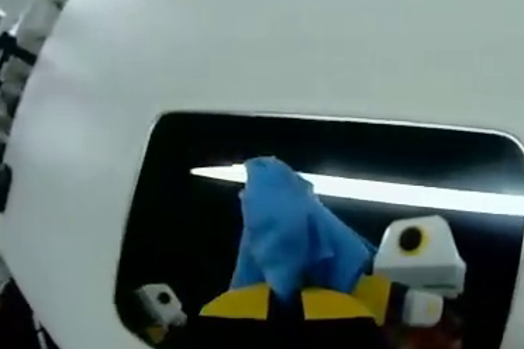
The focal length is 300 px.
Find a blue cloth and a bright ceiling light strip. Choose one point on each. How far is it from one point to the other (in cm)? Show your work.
Blue cloth: pixel (297, 245), depth: about 10.4 cm
Bright ceiling light strip: pixel (337, 187), depth: about 13.4 cm
Difference across the image: about 2.7 cm
Depth difference = 13.4 - 10.4 = 3.0 cm
Total distance = sqrt(difference across the image^2 + depth difference^2) = sqrt(2.7^2 + 3.0^2) = 4.0 cm
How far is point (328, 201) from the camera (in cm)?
13.4
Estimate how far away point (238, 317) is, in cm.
8.1
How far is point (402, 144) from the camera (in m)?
0.126
